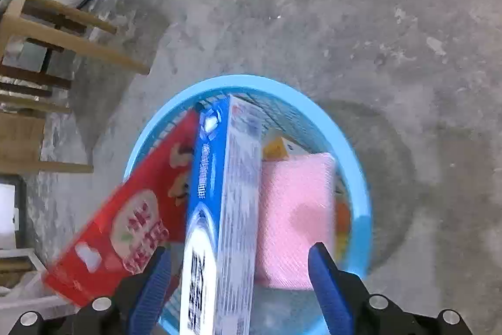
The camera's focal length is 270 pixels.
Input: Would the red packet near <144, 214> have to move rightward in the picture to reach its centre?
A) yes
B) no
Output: A) yes
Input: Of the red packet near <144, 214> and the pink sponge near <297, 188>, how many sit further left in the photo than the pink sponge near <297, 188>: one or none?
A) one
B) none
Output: A) one
